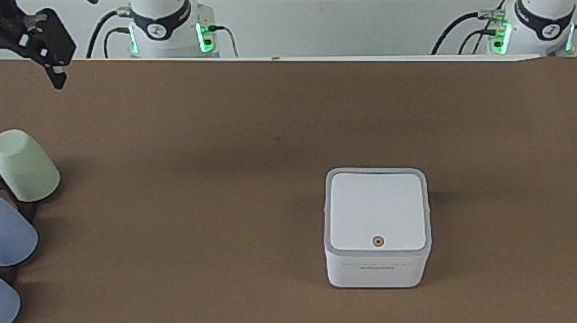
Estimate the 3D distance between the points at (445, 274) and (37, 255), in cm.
63.1
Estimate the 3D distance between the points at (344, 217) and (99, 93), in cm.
59.0
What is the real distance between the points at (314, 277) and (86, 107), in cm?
55.1
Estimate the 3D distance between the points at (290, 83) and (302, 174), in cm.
22.3
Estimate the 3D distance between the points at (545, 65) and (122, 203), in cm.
83.0
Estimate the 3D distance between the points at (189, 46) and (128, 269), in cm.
57.9
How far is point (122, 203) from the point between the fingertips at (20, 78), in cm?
34.9
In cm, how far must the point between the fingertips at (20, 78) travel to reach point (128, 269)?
35.2
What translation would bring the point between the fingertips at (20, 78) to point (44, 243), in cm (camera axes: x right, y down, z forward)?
-10.4, 21.5, 26.0
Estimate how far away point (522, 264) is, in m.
0.98
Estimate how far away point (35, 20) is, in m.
0.64
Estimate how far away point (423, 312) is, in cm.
93.4
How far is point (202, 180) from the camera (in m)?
1.06
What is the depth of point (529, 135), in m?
1.14
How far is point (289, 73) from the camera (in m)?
1.22
